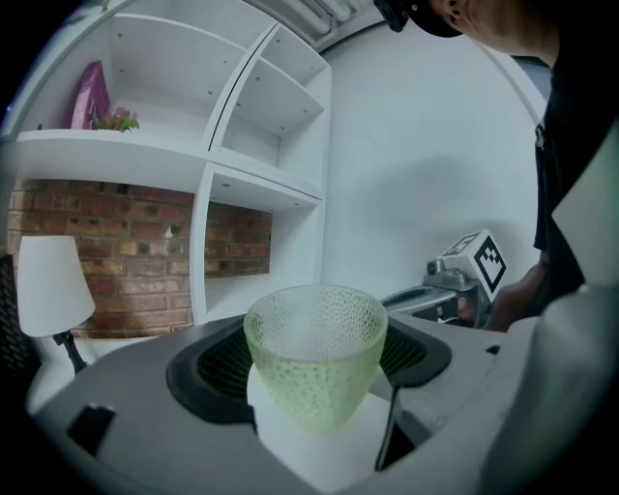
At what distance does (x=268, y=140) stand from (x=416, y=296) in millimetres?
665

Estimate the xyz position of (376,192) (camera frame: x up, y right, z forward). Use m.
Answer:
(0.184, 0.228, 0.470)

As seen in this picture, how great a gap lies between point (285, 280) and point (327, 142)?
0.457 m

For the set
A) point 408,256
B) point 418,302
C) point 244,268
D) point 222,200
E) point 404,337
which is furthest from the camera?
point 244,268

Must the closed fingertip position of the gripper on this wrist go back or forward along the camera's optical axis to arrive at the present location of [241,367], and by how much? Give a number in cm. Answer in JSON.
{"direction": "back", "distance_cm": 4.0}

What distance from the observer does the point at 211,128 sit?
174mm

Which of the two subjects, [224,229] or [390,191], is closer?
[390,191]

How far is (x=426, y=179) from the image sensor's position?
0.361 m

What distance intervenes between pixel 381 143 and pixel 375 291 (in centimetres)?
54.1

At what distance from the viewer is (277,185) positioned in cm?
28.3

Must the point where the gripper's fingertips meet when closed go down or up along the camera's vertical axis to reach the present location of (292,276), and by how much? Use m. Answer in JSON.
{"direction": "down", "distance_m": 0.042}

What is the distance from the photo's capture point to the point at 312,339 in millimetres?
106

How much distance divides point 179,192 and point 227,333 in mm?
522

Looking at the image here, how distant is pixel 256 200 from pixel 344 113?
2.043ft

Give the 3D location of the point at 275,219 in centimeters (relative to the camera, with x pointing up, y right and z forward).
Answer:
(9.2, -13.1, 51.5)

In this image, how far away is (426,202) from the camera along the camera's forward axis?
0.366 m

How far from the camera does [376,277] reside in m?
0.464

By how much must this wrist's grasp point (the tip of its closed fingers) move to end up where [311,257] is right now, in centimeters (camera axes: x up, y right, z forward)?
(2.0, -0.6, 28.2)

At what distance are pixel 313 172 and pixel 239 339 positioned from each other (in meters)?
0.430

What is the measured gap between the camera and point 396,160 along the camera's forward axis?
42.0 centimetres

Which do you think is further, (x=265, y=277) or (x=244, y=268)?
(x=244, y=268)

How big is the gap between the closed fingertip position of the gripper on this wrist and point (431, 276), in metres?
0.174

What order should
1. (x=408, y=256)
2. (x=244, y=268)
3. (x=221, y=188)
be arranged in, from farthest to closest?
(x=244, y=268)
(x=408, y=256)
(x=221, y=188)

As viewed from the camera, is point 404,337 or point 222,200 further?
point 222,200

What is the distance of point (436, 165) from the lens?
335mm

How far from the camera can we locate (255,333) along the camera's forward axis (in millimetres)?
83

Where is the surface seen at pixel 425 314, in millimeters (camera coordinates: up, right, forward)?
(-74, 120, 123)
